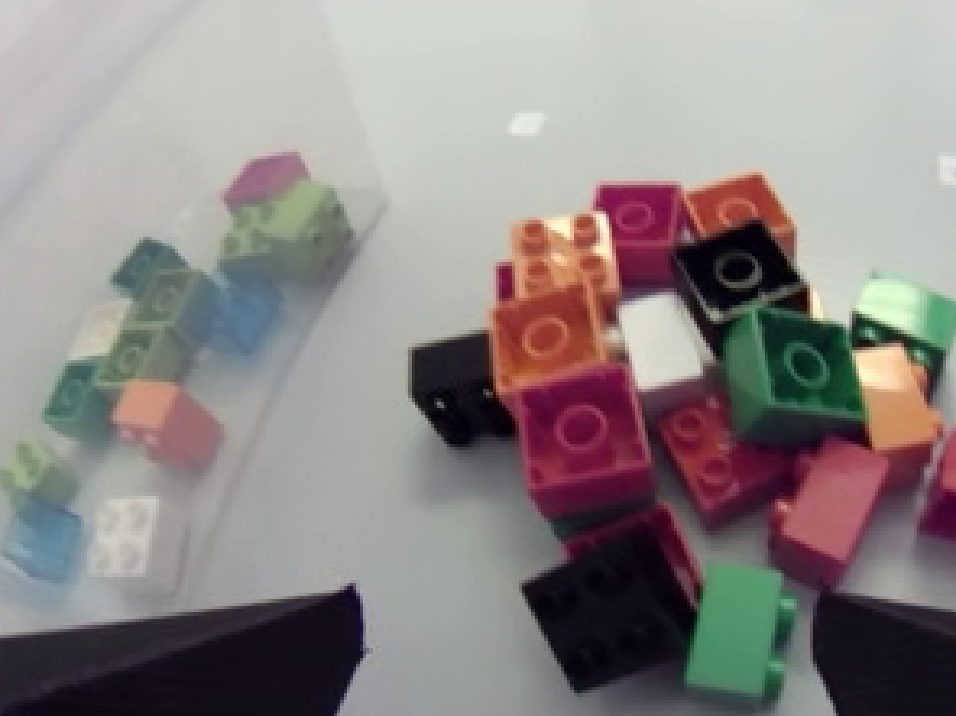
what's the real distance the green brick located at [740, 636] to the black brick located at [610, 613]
32 mm
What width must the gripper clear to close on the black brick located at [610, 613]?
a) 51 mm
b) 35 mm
b)
